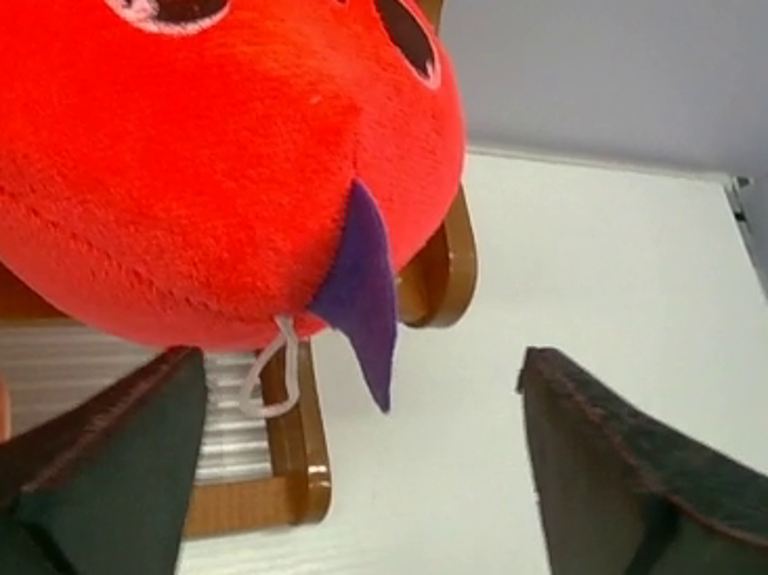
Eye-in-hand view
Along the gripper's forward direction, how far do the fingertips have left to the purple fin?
0.6 cm

